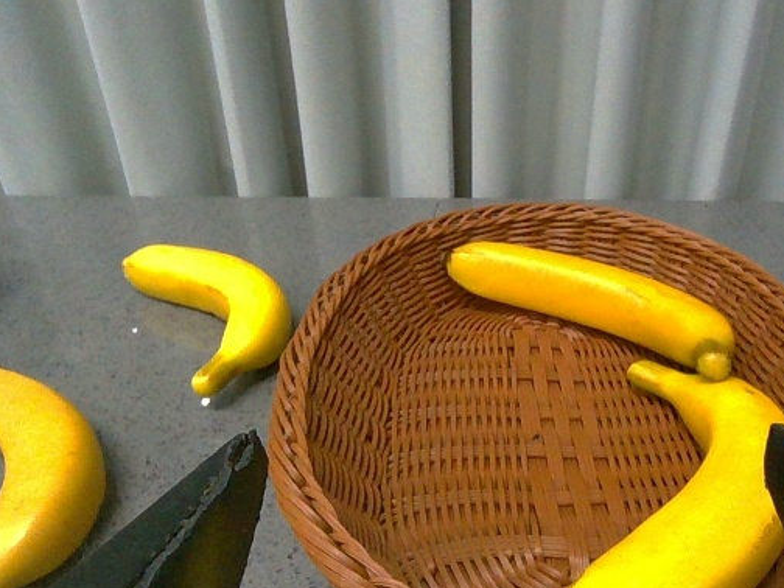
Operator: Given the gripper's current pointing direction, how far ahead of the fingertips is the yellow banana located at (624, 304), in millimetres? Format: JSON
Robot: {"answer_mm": 244}
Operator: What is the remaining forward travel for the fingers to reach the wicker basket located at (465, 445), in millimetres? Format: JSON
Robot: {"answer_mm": 160}
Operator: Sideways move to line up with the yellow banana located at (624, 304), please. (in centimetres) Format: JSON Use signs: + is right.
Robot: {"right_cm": 9.7}
